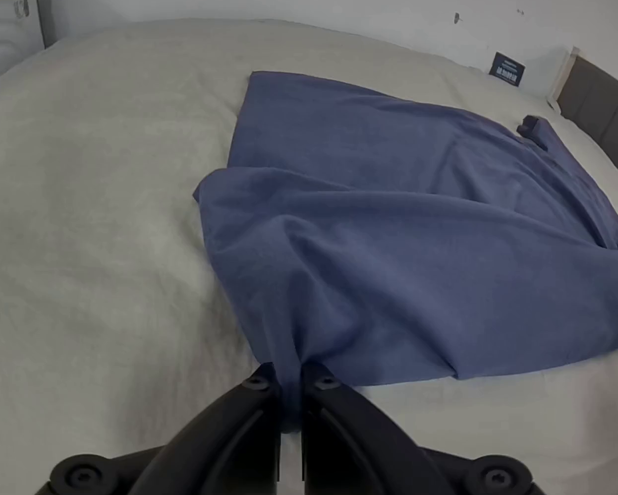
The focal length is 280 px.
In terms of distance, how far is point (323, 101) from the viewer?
0.906ft

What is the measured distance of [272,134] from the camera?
8.89 inches

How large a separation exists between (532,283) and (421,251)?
104 mm

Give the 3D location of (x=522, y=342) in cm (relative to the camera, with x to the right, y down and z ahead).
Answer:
(14.4, 6.4, 14.9)

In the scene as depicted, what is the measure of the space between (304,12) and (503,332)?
40.73 inches

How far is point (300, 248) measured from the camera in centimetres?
14.9

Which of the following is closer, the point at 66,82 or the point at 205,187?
the point at 205,187

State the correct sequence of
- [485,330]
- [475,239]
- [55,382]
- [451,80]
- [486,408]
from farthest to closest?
[451,80] → [475,239] → [485,330] → [486,408] → [55,382]

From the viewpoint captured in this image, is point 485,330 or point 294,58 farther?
point 294,58

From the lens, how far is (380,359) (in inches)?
5.32

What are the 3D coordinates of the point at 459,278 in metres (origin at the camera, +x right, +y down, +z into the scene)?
(0.101, 0.021, 0.173)

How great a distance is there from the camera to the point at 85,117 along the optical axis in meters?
0.214

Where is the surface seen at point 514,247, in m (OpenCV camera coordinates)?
(0.169, 0.001, 0.194)

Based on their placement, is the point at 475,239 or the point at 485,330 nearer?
the point at 485,330

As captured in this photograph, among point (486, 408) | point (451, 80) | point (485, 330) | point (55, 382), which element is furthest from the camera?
point (451, 80)

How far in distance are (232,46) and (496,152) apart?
45.0 cm

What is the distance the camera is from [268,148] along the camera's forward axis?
211 mm

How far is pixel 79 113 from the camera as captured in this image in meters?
0.218

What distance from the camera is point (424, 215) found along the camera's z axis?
19.2 centimetres

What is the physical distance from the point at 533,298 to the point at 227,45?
1.815 ft

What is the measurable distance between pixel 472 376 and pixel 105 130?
345mm

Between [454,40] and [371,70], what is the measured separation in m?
0.749

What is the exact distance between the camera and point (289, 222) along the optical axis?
0.516 ft
